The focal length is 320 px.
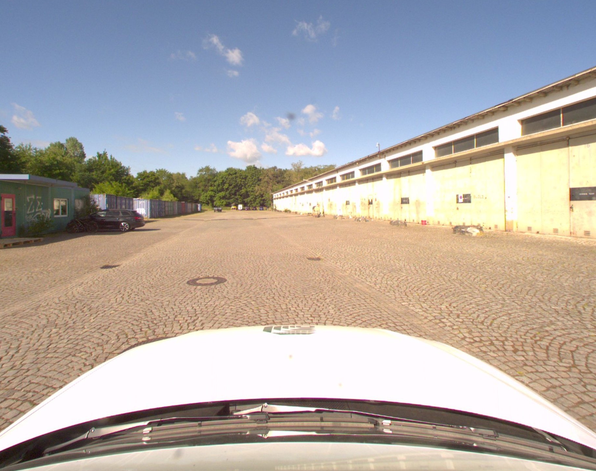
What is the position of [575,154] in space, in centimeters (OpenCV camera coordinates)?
(992, -290, 1159)

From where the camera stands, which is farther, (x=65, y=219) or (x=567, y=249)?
(x=65, y=219)

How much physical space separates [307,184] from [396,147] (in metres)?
31.4

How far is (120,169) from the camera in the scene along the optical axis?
76.3 m

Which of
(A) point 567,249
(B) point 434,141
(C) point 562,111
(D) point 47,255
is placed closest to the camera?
(A) point 567,249

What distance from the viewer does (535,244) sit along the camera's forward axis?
10.5 metres

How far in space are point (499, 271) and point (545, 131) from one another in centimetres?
846

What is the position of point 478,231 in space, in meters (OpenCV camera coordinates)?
(7.33, -0.21, 13.29)

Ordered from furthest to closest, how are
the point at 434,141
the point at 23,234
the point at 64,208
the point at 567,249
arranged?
1. the point at 64,208
2. the point at 434,141
3. the point at 23,234
4. the point at 567,249

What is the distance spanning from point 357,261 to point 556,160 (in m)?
9.53

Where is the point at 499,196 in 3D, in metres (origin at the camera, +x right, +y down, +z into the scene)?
(9.31, -1.84, 15.02)

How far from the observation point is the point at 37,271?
314 inches

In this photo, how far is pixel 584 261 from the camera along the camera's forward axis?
7679 mm

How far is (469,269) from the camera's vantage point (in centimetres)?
732

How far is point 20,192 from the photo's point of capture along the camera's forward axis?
15334mm

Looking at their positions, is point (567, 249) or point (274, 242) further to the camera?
point (274, 242)

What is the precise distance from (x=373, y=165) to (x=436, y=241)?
1691 centimetres

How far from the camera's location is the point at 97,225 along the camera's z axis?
724 inches

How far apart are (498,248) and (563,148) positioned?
558 cm

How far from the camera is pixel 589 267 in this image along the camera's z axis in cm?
705

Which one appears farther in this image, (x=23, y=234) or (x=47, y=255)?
(x=23, y=234)

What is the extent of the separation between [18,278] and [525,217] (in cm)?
1744

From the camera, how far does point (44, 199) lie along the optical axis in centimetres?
1768
